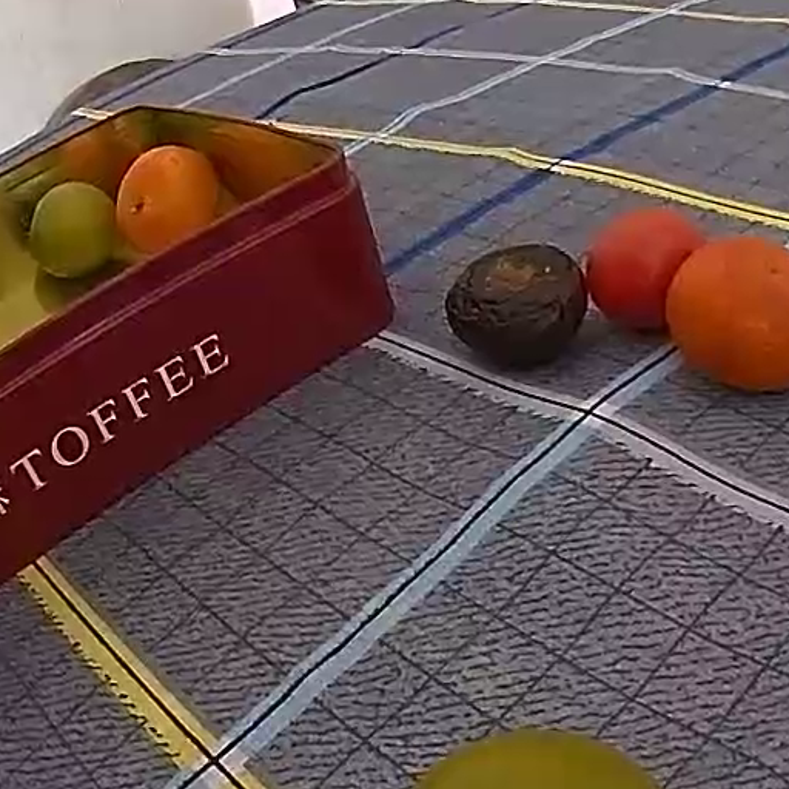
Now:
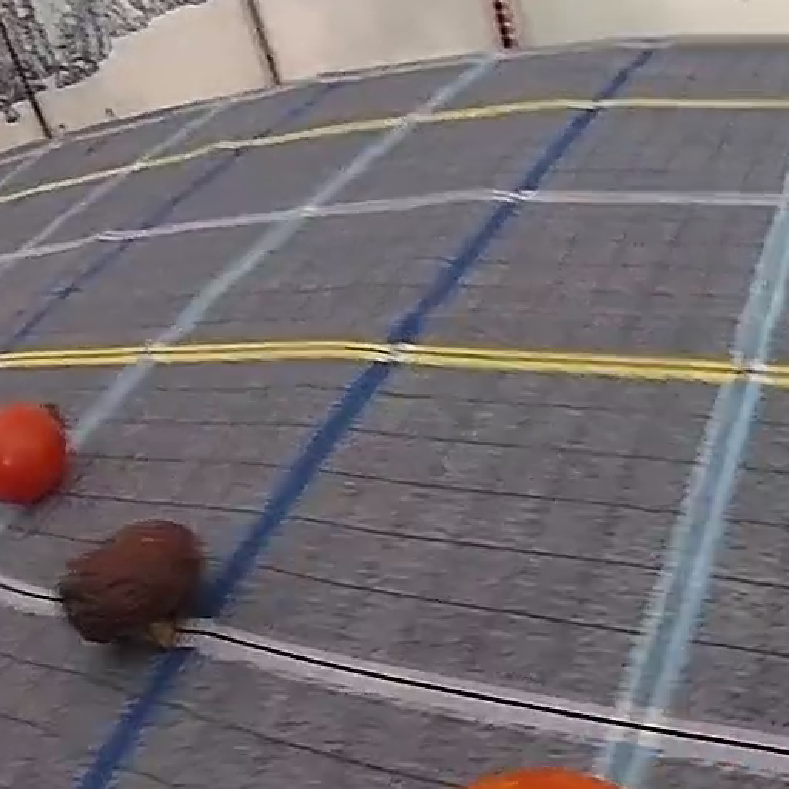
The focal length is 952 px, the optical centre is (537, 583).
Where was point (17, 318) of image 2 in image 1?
[581, 127]
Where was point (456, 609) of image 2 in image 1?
out of view
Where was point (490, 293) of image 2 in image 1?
out of view
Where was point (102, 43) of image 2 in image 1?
out of view
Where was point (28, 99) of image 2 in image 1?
out of view
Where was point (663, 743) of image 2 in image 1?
out of view
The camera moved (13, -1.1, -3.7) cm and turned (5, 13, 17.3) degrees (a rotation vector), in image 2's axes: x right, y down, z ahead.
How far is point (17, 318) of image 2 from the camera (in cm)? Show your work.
Same point in image 1: (581, 127)
Lens distortion: too large to triangulate
Depth ≈ 37.8 cm
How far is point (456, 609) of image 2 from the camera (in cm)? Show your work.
Same point in image 1: out of view, so can't triangulate
Depth ≈ 19.6 cm
